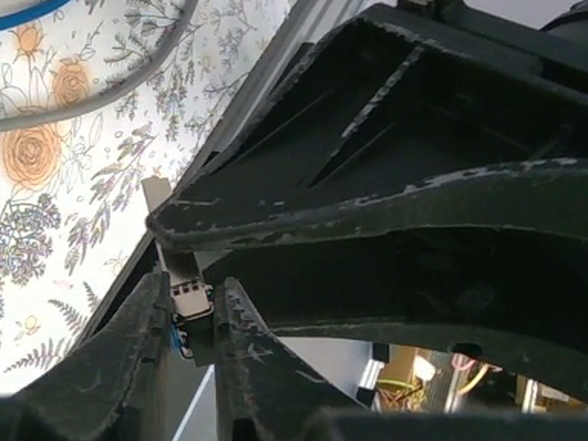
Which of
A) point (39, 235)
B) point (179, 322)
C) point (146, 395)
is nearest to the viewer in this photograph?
point (146, 395)

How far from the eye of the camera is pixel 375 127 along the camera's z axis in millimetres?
165

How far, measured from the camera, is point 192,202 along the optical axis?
15.4cm

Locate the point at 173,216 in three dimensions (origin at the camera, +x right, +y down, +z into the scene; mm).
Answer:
(-28, -1, 151)

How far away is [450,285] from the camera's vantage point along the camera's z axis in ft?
0.610

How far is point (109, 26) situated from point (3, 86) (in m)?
0.085

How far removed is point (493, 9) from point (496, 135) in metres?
0.659

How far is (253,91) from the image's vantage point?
528 millimetres

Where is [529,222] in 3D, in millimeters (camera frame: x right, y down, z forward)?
(49, 0, 148)

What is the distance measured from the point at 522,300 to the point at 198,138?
0.314 meters

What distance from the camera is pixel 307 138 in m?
0.167

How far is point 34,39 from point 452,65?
22.4cm

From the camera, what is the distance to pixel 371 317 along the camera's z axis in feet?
0.588

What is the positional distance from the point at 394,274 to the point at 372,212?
1.70 inches

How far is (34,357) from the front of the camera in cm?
33.5

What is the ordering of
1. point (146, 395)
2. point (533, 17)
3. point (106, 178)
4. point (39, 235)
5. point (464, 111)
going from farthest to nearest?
1. point (533, 17)
2. point (106, 178)
3. point (39, 235)
4. point (464, 111)
5. point (146, 395)

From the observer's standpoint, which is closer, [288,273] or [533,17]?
[288,273]

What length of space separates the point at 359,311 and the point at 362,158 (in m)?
0.043

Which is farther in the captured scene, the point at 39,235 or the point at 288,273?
the point at 39,235

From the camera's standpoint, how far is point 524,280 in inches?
7.34

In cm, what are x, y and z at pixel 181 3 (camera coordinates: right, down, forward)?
(-7.3, -14.1, 41.8)

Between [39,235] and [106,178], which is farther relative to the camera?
[106,178]

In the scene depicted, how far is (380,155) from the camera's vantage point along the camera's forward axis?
6.34 inches
